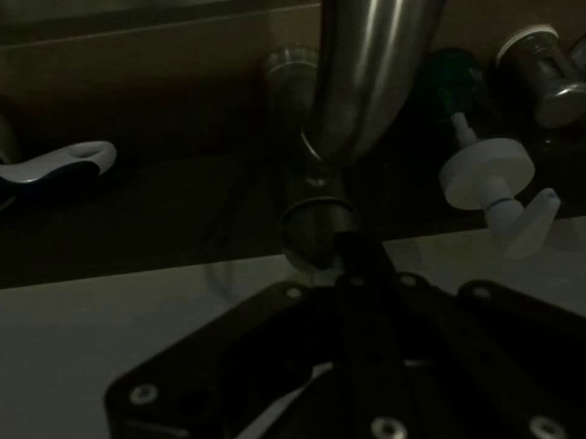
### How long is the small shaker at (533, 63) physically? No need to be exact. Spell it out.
Three inches

